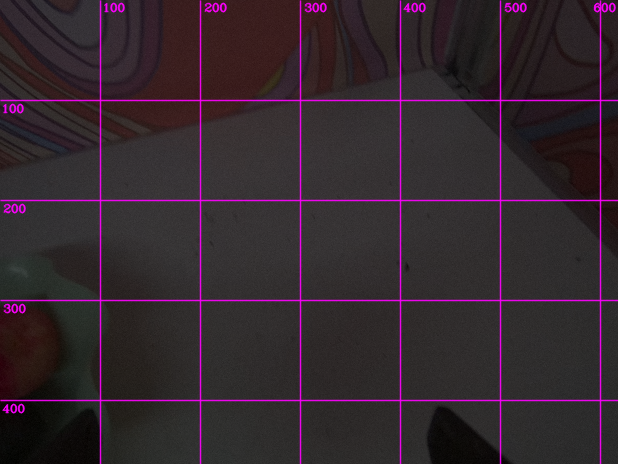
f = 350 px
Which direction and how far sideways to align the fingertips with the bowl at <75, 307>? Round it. left 12 centimeters
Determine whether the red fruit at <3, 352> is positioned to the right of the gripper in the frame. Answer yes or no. no
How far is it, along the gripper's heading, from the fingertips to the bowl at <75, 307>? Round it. 12 centimeters
